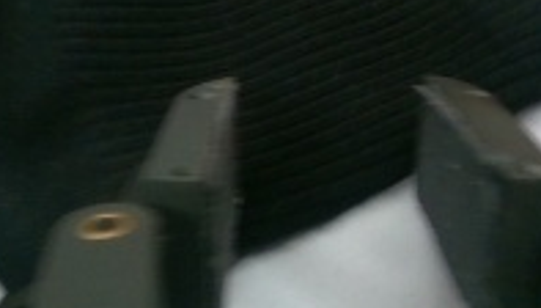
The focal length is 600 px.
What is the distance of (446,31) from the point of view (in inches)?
4.12

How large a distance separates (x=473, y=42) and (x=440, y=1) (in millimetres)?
11

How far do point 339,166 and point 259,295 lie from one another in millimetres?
28

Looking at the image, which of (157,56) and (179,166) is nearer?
(179,166)

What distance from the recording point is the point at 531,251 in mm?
68

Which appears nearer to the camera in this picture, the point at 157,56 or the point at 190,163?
the point at 190,163

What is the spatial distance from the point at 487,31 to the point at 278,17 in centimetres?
3.8

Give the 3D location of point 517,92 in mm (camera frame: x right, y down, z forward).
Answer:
(41, -10, 97)

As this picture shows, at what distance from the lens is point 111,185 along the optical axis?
10.2 centimetres

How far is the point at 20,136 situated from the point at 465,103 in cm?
7.5

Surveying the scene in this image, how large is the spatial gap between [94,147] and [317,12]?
1.87 inches

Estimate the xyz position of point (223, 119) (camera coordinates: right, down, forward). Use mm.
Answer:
(-7, -5, 85)

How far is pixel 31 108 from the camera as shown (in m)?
0.106

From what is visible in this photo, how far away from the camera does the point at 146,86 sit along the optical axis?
109 mm

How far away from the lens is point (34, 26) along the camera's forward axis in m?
0.106

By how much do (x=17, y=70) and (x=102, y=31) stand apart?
16 millimetres

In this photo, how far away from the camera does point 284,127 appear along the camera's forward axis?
10.2 centimetres

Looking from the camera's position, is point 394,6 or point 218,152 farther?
point 394,6

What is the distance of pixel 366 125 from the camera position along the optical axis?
0.330 ft

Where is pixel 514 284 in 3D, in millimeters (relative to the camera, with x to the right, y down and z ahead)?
(28, 15, 69)

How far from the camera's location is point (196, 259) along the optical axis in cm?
6.8
